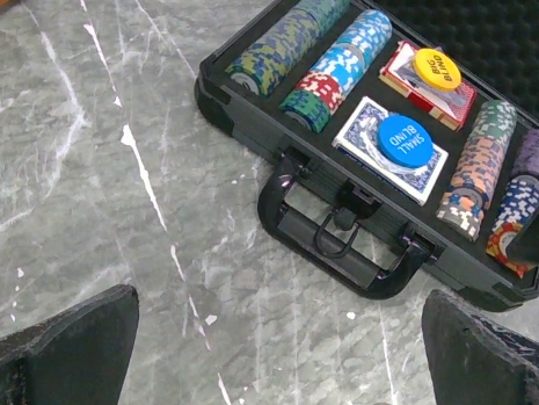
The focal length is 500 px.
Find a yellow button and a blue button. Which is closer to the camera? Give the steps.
Yellow button: at (437, 70), depth ≈ 46.6 cm
Blue button: at (402, 135), depth ≈ 40.7 cm
Depths: 40.7 < 46.6
Closer to the camera: blue button
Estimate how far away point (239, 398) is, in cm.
33.8
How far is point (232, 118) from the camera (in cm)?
41.4
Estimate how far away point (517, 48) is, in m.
0.528
